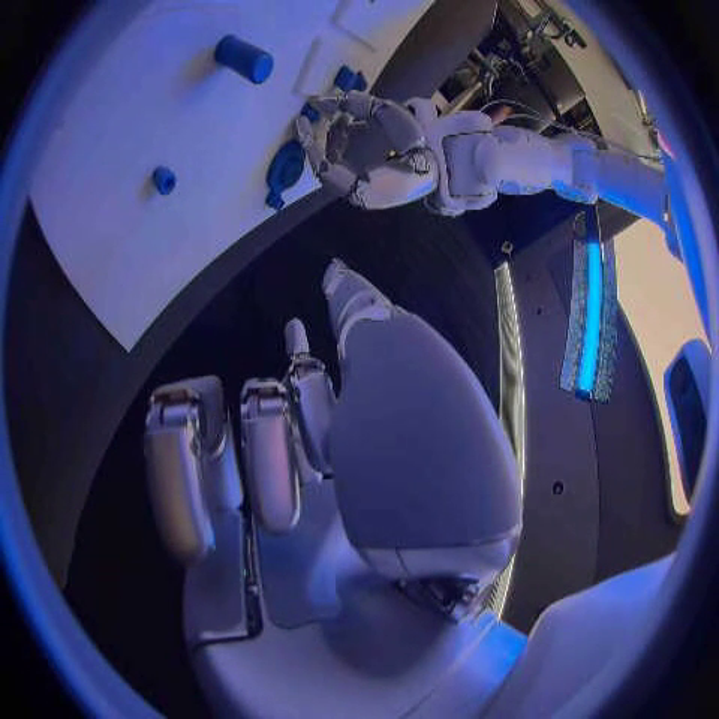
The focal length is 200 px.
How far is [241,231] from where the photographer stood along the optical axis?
232 millimetres

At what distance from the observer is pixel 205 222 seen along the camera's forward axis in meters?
0.157

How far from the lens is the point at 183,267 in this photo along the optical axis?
0.536ft

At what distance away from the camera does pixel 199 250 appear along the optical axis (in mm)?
175

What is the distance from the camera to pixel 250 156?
14.9 centimetres

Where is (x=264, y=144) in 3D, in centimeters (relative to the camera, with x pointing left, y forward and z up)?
(9.4, 15.2, 17.8)

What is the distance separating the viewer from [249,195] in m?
0.194

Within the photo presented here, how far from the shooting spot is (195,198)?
0.123 m

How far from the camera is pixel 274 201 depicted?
0.764 ft

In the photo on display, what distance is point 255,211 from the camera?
23.0 centimetres

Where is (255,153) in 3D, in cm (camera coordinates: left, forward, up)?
(10.2, 15.2, 16.8)
